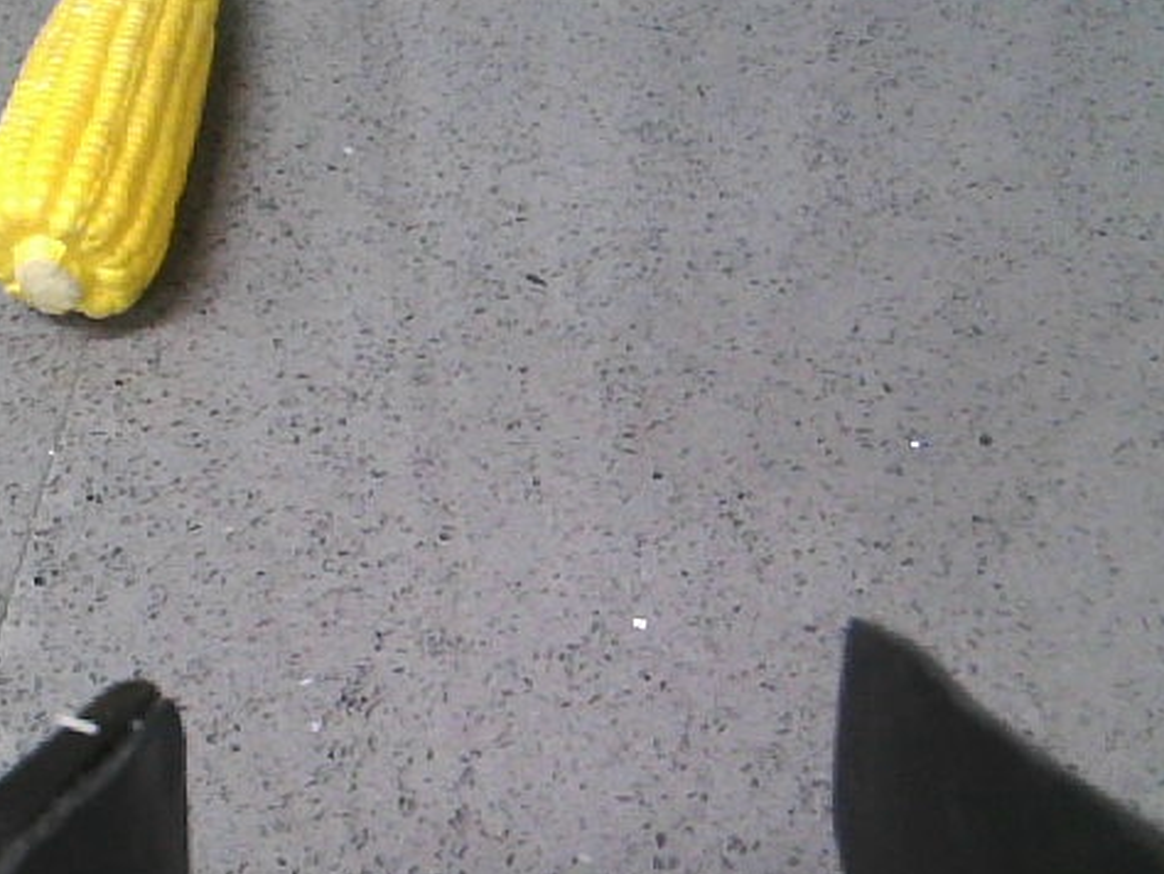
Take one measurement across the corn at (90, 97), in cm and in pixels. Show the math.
Physical size ≈ 4.9 cm
Opposite edges: (18, 78), (196, 125)
Size in the image = √((196 − 18)² + (125 − 78)²) = 184 px
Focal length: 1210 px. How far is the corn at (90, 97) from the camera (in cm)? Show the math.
Distance from the camera = focal length × physical size ÷ size in the image = 1210 × 4.9 ÷ 184 = 32.2 cm
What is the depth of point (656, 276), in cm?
34.1
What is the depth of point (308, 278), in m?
0.345
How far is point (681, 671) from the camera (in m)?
0.269
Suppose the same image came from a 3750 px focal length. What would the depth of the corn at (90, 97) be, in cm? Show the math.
Distance from the camera = focal length × physical size ÷ size in the image = 3750 × 4.9 ÷ 184 = 99.9 cm
